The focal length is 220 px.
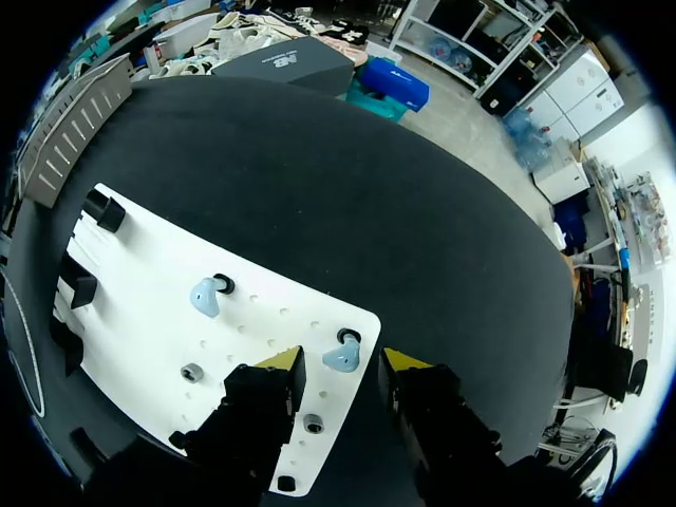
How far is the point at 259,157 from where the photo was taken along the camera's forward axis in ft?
0.50

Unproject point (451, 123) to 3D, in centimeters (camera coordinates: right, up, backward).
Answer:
(91.7, 120.0, -143.3)

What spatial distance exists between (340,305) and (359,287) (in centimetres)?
2.1

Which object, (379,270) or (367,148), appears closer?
(379,270)

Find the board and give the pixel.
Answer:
(149, 317)

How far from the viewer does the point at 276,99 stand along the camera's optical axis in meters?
0.17

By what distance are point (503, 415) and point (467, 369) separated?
0.335ft

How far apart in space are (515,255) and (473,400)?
162 mm

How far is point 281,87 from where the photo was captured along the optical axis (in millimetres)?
178

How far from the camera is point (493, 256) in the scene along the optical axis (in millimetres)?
185

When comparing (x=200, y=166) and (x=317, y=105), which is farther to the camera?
(x=317, y=105)

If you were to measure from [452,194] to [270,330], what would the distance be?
0.19 m

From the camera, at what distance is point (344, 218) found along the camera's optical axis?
0.514ft

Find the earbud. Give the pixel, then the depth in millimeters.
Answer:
[340,357], 99 millimeters

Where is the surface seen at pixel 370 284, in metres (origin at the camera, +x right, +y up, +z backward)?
(0.019, -0.013, -0.150)

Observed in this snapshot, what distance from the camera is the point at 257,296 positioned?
125mm

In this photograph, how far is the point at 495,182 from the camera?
54.30 inches

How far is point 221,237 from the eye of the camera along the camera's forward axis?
0.442 ft
